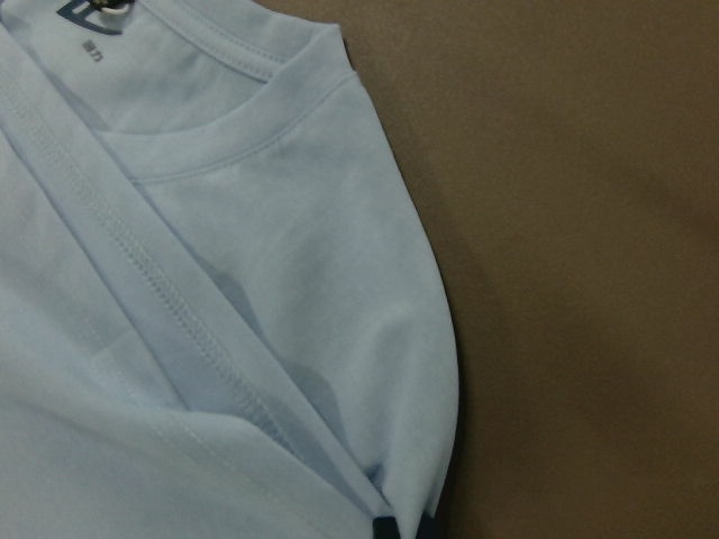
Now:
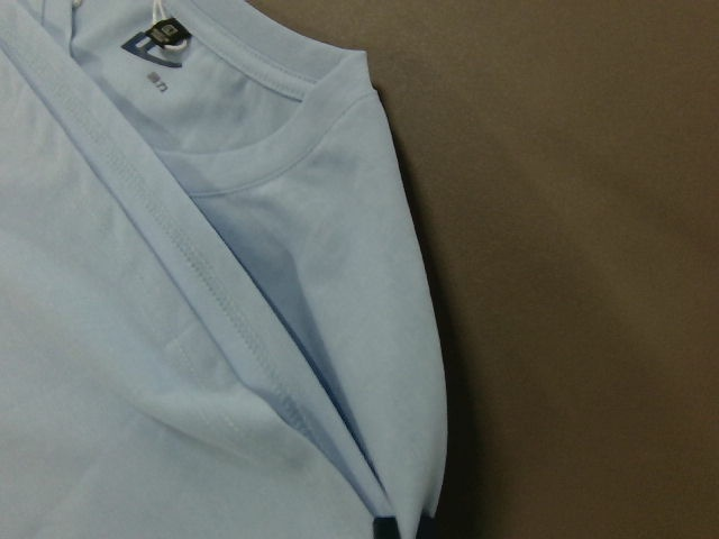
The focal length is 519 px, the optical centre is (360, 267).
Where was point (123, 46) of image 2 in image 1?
[58, 12]
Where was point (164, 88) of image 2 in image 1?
[99, 57]
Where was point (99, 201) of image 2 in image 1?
[20, 186]
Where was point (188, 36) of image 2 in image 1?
[131, 1]
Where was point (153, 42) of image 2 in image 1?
[91, 6]
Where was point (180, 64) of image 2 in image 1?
[120, 32]
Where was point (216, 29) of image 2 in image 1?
out of view
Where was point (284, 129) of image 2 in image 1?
[239, 110]
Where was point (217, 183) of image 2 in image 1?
[158, 169]
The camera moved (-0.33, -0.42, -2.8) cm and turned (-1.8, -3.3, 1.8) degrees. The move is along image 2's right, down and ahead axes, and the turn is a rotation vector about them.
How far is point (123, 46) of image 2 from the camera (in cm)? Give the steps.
Same point in image 1: (58, 12)
Lens distortion: small
With the camera's turn undone = (58, 12) rotated by (1.8, 3.3, -1.8) degrees = (85, 9)
Parallax in x = 85 − 123 = -38 px
Pixels from centre = 85 − 360 = -275 px
Depth = (focal length × move right − pixels from centre × move ahead) ÷ parallax = (519 × (-0.33) − (-275) × (-2.8)) ÷ (-38) = (-171.27 − 770) ÷ (-38) = -941.27 ÷ (-38) = 24.8 cm
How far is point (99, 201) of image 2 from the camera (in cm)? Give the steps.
Same point in image 1: (20, 186)
Lens distortion: small
With the camera's turn undone = (20, 186) rotated by (1.8, 3.3, -1.8) degrees = (57, 182)
Parallax in x = 57 − 99 = -42 px
Pixels from centre = 57 − 360 = -303 px
Depth = (focal length × move right − pixels from centre × move ahead) ÷ parallax = (519 × (-0.33) − (-303) × (-2.8)) ÷ (-42) = (-171.27 − 848.4) ÷ (-42) = -1019.67 ÷ (-42) = 24.3 cm
